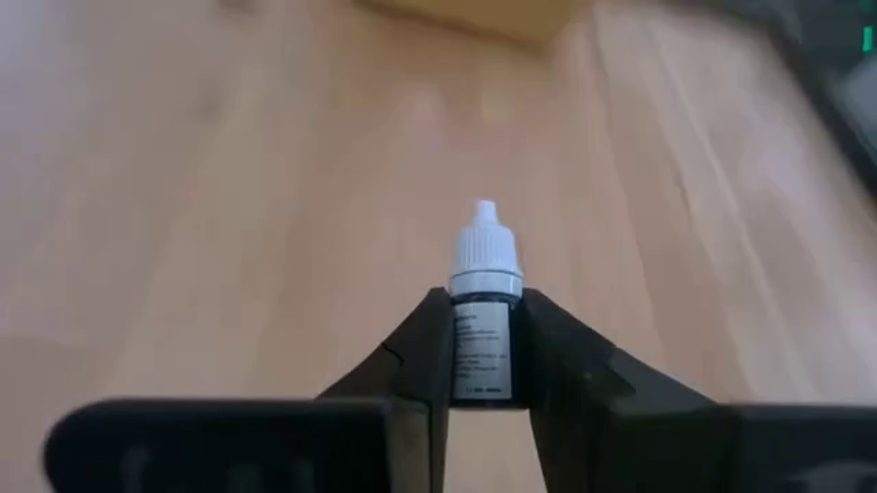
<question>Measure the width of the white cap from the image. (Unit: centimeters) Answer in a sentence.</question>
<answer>That'd be about 1.3 centimeters.</answer>
